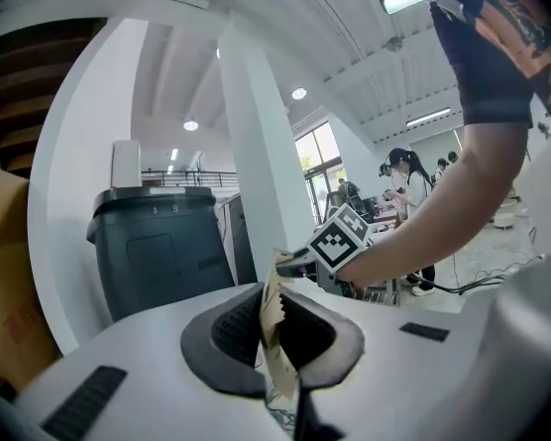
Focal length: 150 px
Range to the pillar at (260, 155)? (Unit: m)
0.54 m
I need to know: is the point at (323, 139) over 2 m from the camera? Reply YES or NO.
YES
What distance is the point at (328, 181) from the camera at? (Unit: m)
5.78 m
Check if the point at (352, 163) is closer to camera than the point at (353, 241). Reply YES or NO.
NO
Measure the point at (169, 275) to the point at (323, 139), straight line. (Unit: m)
6.36 m
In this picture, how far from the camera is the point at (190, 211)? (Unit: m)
0.57 m
